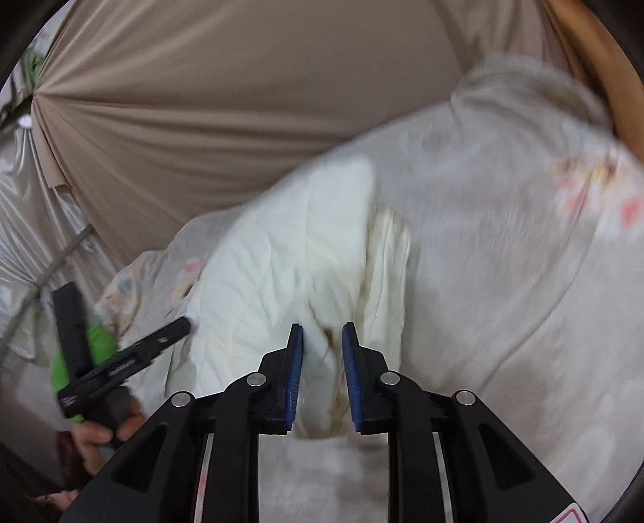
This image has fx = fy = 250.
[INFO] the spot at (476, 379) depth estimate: 14.2 cm
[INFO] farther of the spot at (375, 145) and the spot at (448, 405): the spot at (375, 145)
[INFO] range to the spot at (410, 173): 35.5 cm
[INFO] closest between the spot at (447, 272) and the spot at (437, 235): the spot at (447, 272)
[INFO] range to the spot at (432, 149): 36.0 cm
